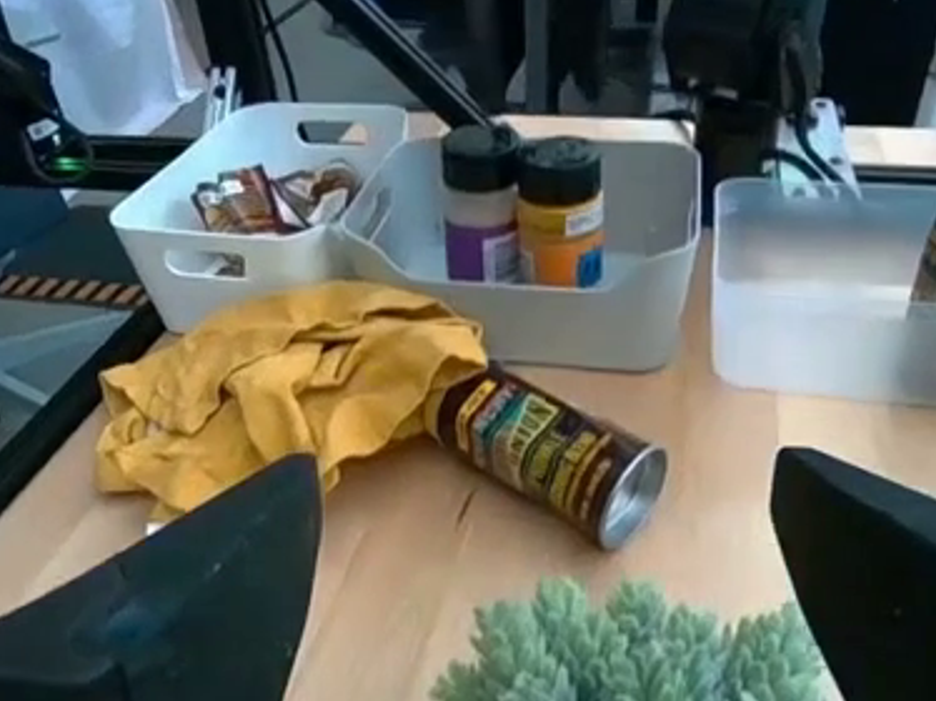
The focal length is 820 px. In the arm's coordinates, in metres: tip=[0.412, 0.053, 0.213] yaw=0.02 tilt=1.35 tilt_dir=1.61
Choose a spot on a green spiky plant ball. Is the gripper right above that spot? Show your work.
Green spiky plant ball: pixel (629, 694)
Where the gripper would land: below the picture
Gap right in the picture ≈ 0.019 m
Gap up in the picture ≈ 0.017 m
Picture right, in the arm's axes = (cos(yaw), sin(yaw)) = (cos(0.02), sin(0.02)) = (1.000, 0.020)
Picture up, in the arm's axes = (-sin(yaw), cos(yaw)) = (-0.020, 1.000)
Move = gap right × picture right + gap up × picture up = 0.019 × (1.000, 0.020) + 0.017 × (-0.020, 1.000) = (0.019, 0.017) m
Goal = tip + move = (0.412, 0.053) + (0.019, 0.017) = (0.431, 0.070) m
Length of the move = √(0.019² + 0.017²) = 0.025 m
Lined up (within 0.02 m)? 0.025 ≥ 0.02, so no
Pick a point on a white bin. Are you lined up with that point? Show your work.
White bin: pixel (629, 304)
Where the gripper would land: below the picture
Gap right in the picture ≈ 0.068 m
Gap up in the picture ≈ 0.292 m
Picture right, in the arm's axes = (cos(yaw), sin(yaw)) = (cos(0.02), sin(0.02)) = (1.000, 0.020)
Picture up, in the arm's axes = (-sin(yaw), cos(yaw)) = (-0.020, 1.000)
Move = gap right × picture right + gap up × picture up = 0.068 × (1.000, 0.020) + 0.292 × (-0.020, 1.000) = (0.062, 0.293) m
Goal = tip + move = (0.412, 0.053) + (0.062, 0.293) = (0.474, 0.346) m
Length of the move = √(0.062² + 0.293²) = 0.299 m
Lined up (within 0.02 m)? 0.299 ≥ 0.02, so no
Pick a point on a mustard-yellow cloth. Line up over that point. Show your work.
Mustard-yellow cloth: pixel (291, 394)
Where the gripper would land: below the picture
Gap right in the picture ≈ -0.098 m
Gap up in the picture ≈ 0.222 m
Picture right, in the arm's axes = (cos(yaw), sin(yaw)) = (cos(0.02), sin(0.02)) = (1.000, 0.020)
Picture up, in the arm's axes = (-sin(yaw), cos(yaw)) = (-0.020, 1.000)
Move = gap right × picture right + gap up × picture up = -0.098 × (1.000, 0.020) + 0.222 × (-0.020, 1.000) = (-0.102, 0.220) m
Goal = tip + move = (0.412, 0.053) + (-0.102, 0.220) = (0.310, 0.273) m
Length of the move = √((-0.102)² + 0.220²) = 0.242 m
Already lined up (within 0.02 m)? 0.242 ≥ 0.02, so no
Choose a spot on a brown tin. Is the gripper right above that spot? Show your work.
Brown tin: pixel (546, 456)
Where the gripper would land: below the picture
Gap right in the picture ≈ 0.017 m
Gap up in the picture ≈ 0.193 m
Picture right, in the arm's axes = (cos(yaw), sin(yaw)) = (cos(0.02), sin(0.02)) = (1.000, 0.020)
Picture up, in the arm's axes = (-sin(yaw), cos(yaw)) = (-0.020, 1.000)
Move = gap right × picture right + gap up × picture up = 0.017 × (1.000, 0.020) + 0.193 × (-0.020, 1.000) = (0.013, 0.193) m
Goal = tip + move = (0.412, 0.053) + (0.013, 0.193) = (0.425, 0.246) m
Length of the move = √(0.013² + 0.193²) = 0.193 m
Lined up (within 0.02 m)? 0.193 ≥ 0.02, so no
